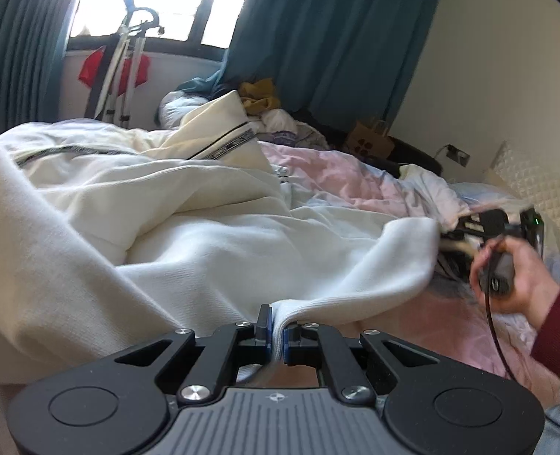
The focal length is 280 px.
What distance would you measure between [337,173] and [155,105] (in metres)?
1.211

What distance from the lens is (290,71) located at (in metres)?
1.521

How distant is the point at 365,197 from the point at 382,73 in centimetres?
169.7

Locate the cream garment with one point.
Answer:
[185,244]

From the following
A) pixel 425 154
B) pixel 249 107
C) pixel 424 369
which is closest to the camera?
pixel 424 369

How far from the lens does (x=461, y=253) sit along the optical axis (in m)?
0.378

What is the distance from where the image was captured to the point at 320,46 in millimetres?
1489

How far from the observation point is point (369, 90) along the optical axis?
1821mm

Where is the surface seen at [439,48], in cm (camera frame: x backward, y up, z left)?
(-155.8, 144.9, -124.5)

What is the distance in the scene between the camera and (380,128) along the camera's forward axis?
169.7 centimetres

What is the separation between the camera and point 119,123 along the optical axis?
3.590ft

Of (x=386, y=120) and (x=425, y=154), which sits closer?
(x=425, y=154)

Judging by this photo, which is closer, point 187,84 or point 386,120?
point 187,84

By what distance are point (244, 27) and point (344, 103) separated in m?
0.915

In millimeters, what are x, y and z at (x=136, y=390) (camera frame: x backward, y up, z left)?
(-53, -40, 36)

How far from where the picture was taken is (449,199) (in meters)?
0.801

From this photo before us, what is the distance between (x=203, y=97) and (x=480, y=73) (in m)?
1.806

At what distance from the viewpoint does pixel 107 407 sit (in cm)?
4.5

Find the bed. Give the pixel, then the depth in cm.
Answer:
[352, 178], 65.6 cm
